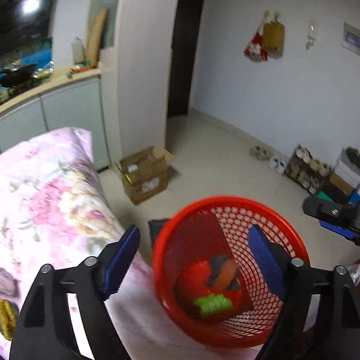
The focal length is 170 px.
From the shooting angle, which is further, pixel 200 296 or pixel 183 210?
pixel 200 296

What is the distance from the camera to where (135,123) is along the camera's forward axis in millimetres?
908

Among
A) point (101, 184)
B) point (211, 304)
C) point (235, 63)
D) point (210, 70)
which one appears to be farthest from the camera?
point (210, 70)

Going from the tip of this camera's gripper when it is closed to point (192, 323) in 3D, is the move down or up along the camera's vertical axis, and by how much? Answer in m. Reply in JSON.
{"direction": "down", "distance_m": 0.095}

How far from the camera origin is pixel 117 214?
0.984 metres

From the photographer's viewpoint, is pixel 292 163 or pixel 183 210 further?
pixel 292 163

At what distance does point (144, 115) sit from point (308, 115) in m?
1.435

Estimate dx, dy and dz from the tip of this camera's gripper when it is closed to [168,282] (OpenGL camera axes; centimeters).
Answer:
(-2.3, -6.7, -2.4)

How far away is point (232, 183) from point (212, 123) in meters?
1.130

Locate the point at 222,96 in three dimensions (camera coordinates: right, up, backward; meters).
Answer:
(0.498, 0.995, -1.826)

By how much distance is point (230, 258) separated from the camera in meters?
0.304

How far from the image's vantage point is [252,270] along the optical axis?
26.8 centimetres

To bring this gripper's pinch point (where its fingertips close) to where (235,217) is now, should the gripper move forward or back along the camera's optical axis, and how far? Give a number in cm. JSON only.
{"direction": "forward", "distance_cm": 12.5}

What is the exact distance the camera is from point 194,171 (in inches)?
53.07

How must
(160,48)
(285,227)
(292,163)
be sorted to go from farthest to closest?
(292,163) → (160,48) → (285,227)

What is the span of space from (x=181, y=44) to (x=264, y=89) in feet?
3.611

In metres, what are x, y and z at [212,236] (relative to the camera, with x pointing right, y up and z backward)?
(0.053, -0.096, -0.275)

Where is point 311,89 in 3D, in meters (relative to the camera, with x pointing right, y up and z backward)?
(1.163, 0.836, -1.028)

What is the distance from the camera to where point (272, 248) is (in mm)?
77

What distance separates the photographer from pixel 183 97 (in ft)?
6.901

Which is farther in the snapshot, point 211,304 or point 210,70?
point 210,70

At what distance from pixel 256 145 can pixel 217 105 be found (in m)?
0.724

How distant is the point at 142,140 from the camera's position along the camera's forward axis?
1.011m

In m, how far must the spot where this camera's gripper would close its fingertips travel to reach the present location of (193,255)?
0.197

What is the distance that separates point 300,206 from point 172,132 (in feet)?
4.782

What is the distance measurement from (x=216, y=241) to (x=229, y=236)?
2.5cm

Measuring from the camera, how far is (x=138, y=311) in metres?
0.110
